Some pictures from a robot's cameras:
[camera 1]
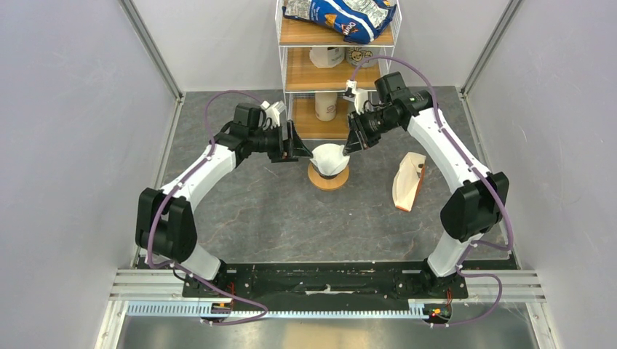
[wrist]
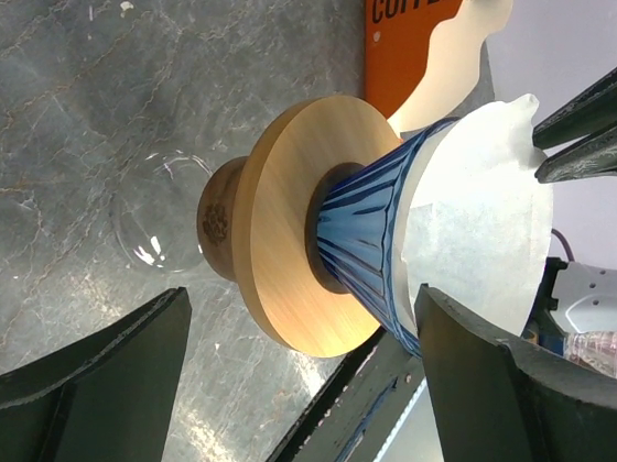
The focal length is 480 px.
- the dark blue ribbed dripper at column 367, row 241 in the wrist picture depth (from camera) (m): 0.166
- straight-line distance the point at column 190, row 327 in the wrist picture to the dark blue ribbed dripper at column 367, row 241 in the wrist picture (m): 0.209
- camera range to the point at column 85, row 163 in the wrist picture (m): 0.271
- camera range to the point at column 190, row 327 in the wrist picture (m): 0.336
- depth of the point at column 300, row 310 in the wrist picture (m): 0.201
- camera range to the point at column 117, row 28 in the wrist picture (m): 0.279
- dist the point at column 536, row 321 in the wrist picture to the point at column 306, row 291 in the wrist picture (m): 0.400
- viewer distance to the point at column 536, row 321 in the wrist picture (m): 0.509
